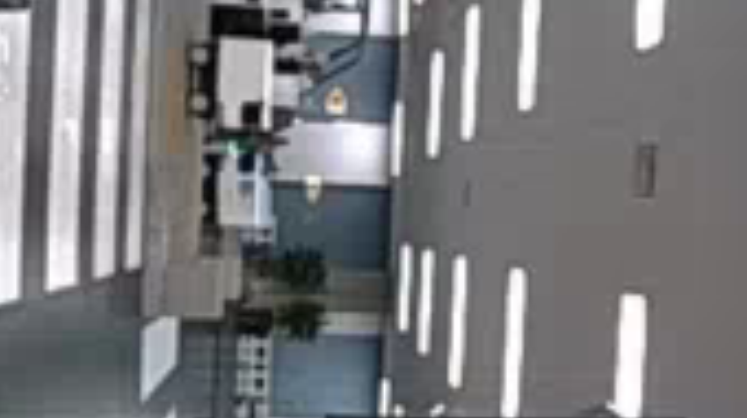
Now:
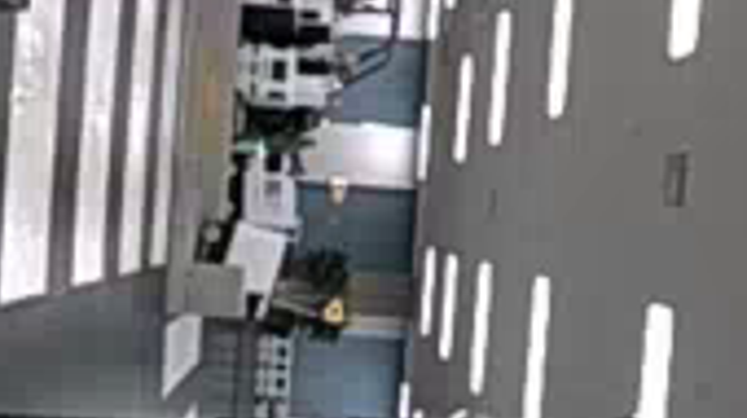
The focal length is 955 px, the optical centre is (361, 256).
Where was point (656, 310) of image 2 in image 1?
[629, 300]
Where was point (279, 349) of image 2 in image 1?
[257, 350]
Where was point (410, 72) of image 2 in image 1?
[382, 69]
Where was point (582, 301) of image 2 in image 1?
[555, 292]
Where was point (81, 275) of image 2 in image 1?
[55, 280]
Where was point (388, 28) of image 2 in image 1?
[358, 26]
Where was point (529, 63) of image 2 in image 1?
[498, 58]
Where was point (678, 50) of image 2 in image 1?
[645, 41]
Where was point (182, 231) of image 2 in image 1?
[156, 233]
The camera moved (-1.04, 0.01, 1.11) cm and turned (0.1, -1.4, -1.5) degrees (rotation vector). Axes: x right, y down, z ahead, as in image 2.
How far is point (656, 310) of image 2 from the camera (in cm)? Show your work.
Same point in image 1: (629, 300)
Lens distortion: small
Without the rotation = (629, 300) rotated by (-0.1, 1.4, 1.5) degrees = (653, 309)
Parallax in x = 653 - 656 = -3 px, too small to triangulate
Estimated depth ≈ 453.8 cm
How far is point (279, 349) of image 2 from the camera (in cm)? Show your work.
Same point in image 1: (257, 350)
Lens distortion: small
Without the rotation = (257, 350) rotated by (-0.1, 1.4, 1.5) degrees = (278, 349)
Parallax in x = 278 - 279 = -1 px, too small to triangulate
Estimated depth ≈ 1170.3 cm
